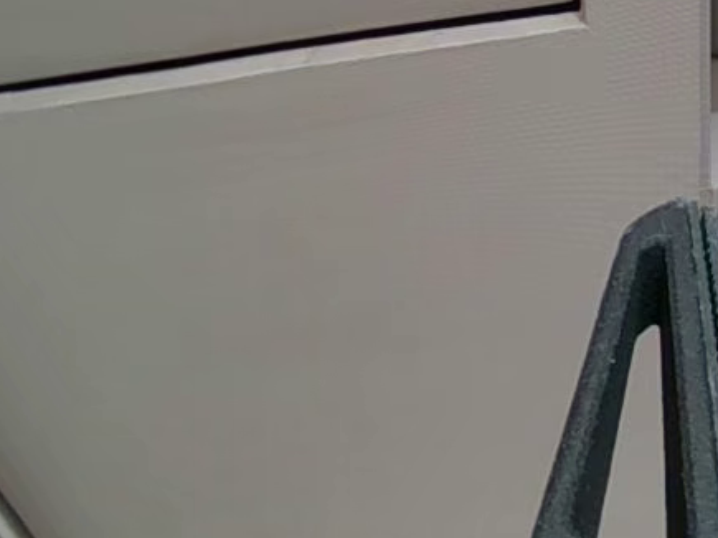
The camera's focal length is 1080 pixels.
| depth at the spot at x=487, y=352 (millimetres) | 592 |
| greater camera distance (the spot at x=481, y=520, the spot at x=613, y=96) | spot at x=481, y=520 |
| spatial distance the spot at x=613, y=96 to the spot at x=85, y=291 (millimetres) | 271 |
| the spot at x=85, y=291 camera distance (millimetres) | 564 |
